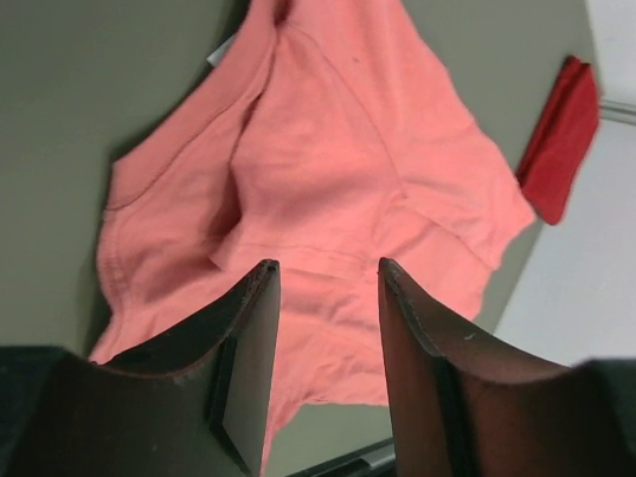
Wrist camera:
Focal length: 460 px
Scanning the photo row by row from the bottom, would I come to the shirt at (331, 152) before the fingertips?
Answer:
no
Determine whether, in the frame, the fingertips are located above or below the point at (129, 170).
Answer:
below
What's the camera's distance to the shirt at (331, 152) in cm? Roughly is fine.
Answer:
34
